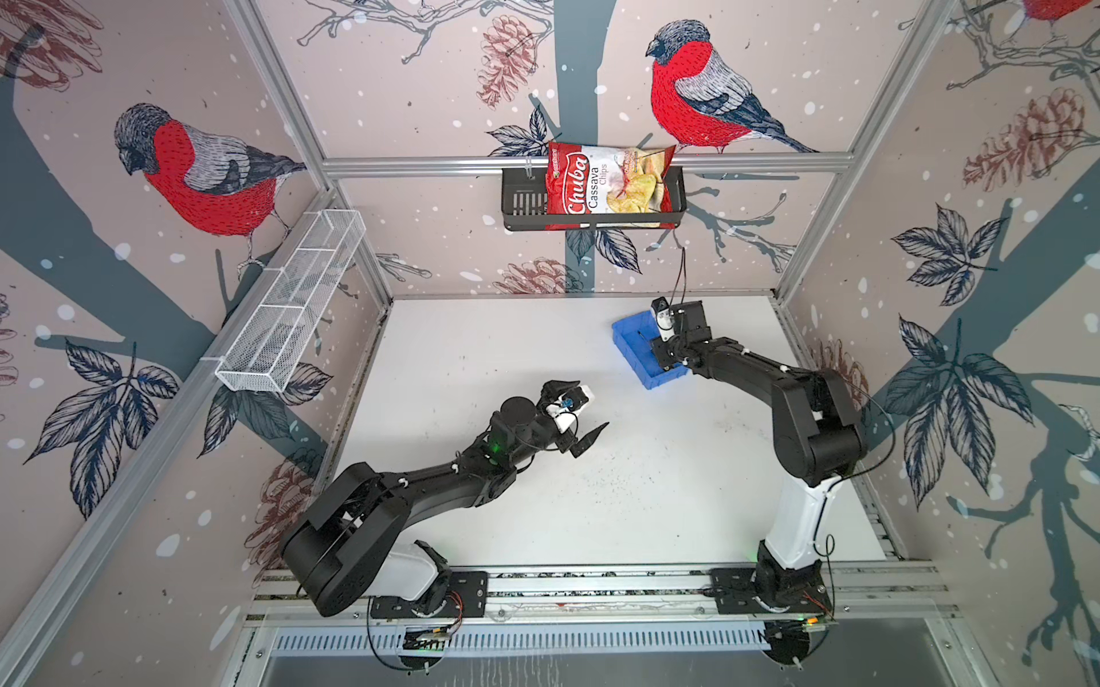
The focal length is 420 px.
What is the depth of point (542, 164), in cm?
92.0
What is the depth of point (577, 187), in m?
0.894
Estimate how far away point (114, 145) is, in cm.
53.6
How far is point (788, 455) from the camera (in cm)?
54.8
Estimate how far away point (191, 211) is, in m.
0.643
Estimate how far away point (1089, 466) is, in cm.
53.8
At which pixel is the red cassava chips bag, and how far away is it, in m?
(580, 178), 0.892 m
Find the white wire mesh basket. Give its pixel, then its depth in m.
(262, 359), 0.705 m
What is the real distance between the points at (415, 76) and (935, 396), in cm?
116.2
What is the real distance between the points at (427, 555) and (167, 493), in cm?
38.7
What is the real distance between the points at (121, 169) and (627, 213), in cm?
79.8
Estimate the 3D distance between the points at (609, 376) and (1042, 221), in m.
0.786
